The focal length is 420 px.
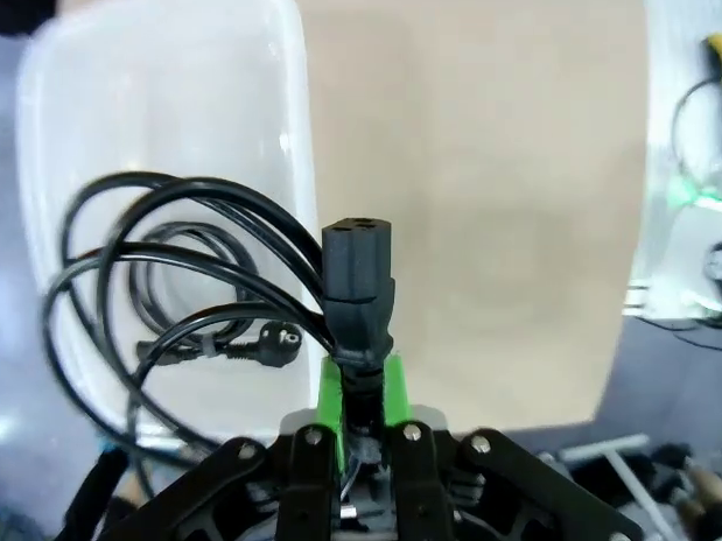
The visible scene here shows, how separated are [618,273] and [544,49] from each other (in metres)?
0.237

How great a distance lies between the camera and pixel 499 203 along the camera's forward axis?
364 millimetres

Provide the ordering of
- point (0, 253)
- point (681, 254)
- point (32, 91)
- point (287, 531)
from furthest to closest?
point (0, 253) > point (681, 254) > point (32, 91) > point (287, 531)

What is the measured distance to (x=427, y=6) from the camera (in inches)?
12.26

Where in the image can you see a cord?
(203,187)

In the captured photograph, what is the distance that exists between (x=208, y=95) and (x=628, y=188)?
0.403 m

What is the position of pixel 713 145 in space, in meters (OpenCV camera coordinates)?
(0.557, -0.201, 0.481)

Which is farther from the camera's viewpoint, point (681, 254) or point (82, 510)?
point (82, 510)

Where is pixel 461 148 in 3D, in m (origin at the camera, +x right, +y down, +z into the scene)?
(0.086, -0.105, 0.349)

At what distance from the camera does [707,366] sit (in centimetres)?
143.7

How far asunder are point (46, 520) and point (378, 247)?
3022 mm

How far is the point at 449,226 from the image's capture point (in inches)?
14.54

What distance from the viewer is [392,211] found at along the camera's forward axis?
365 millimetres

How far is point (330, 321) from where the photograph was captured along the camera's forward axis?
11.9 centimetres

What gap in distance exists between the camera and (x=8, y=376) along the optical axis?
57.54 inches

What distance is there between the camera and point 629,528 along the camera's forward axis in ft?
0.212

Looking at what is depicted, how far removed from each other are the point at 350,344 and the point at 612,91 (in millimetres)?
376

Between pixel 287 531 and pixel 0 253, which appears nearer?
pixel 287 531
